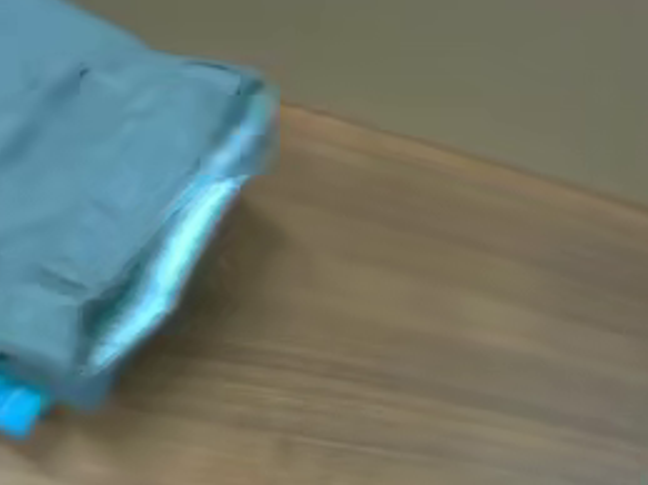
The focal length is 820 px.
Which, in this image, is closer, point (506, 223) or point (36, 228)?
point (36, 228)

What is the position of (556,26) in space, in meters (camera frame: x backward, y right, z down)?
(-0.575, 0.154, -0.144)

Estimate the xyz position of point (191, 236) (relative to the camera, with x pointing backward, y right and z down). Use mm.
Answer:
(-430, -71, -3)

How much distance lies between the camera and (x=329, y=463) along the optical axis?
0.497 m

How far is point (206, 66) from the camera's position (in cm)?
45.2

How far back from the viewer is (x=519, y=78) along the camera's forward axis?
616 mm

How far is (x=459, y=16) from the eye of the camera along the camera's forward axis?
572 millimetres

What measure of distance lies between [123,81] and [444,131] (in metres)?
0.296

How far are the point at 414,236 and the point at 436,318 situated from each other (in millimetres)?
70

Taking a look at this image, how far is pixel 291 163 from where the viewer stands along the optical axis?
0.619 meters

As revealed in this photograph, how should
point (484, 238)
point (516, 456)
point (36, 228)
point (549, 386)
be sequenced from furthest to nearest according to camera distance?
point (484, 238)
point (549, 386)
point (516, 456)
point (36, 228)

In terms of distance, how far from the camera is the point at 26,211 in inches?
16.70

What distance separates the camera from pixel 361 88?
0.633 metres

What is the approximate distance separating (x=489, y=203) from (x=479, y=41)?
0.140 m

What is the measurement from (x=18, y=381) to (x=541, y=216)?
0.447 meters

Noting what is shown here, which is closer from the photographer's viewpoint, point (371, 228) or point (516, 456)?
point (516, 456)

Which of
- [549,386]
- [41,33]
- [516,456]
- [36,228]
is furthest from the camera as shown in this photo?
[549,386]

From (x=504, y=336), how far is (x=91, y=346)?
323mm

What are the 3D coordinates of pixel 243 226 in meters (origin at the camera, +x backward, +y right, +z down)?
(-0.571, -0.057, -0.011)

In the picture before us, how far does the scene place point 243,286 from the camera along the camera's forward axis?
545mm

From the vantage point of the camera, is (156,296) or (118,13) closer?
(156,296)

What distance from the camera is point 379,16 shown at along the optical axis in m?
0.574

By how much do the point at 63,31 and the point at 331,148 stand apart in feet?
0.764
